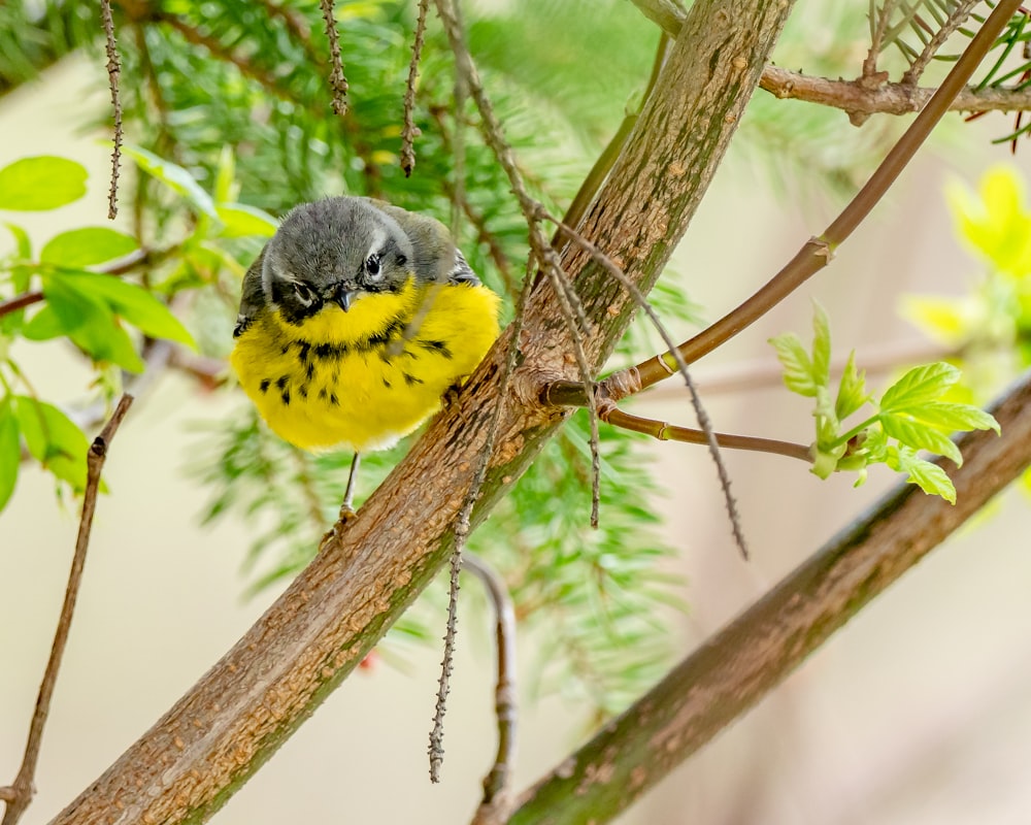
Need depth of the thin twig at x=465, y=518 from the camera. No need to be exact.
321 mm
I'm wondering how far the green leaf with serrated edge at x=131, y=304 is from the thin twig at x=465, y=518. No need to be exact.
120 mm
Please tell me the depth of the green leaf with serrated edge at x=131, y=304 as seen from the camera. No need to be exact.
396 mm
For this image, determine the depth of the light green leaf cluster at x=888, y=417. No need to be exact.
334 mm
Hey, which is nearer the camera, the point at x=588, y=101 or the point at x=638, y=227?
the point at x=638, y=227
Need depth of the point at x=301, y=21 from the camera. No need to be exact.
452 mm
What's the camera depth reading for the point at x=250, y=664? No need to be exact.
360 mm
